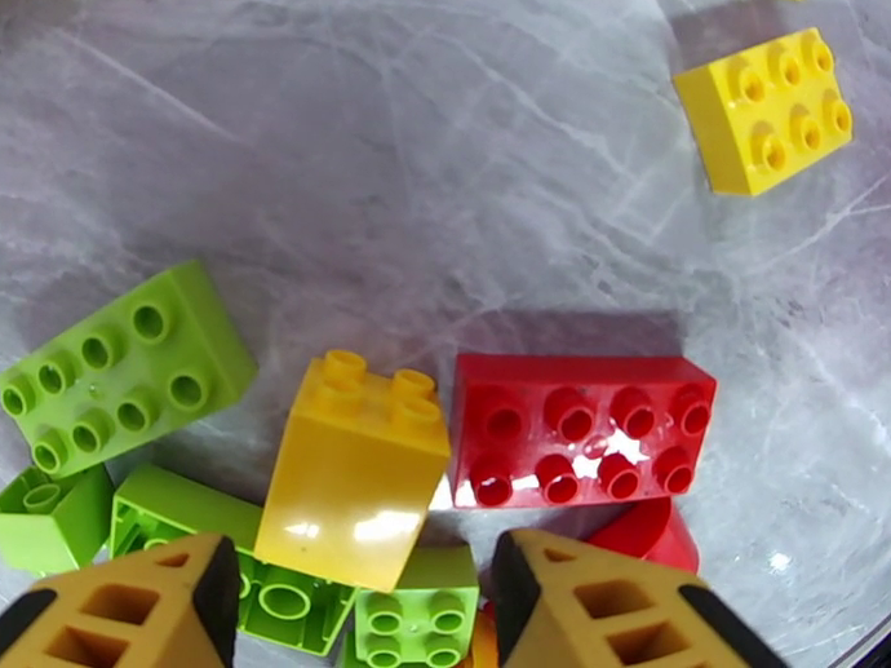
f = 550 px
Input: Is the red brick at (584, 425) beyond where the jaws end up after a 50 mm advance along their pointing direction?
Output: nope
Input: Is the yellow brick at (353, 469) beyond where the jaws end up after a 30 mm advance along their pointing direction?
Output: nope
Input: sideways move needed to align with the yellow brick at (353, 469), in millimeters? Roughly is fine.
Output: left: 5
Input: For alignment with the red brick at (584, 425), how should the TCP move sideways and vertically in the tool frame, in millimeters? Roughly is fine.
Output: right: 44, up: 9
